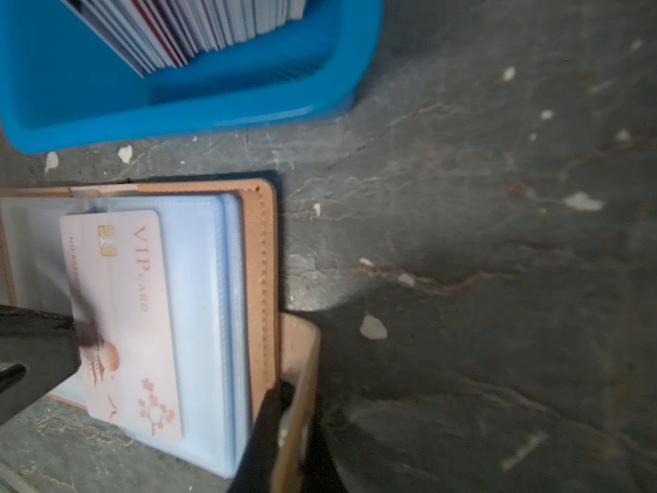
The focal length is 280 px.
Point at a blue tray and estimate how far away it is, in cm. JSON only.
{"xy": [74, 98], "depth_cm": 8.5}
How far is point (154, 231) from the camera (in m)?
0.098
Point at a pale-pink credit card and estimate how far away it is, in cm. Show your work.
Position in the image: (110, 242)
Opposite edges: (108, 212), (133, 430)
Size in the image = √((133 - 108)² + (430 - 212)²) = 219 px
Real size ≈ 8.6 cm
Distance = focal length · real size / size in the image = 280 · 8.6 / 219 = 11.0 cm
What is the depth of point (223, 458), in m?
0.105
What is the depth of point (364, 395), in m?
0.088
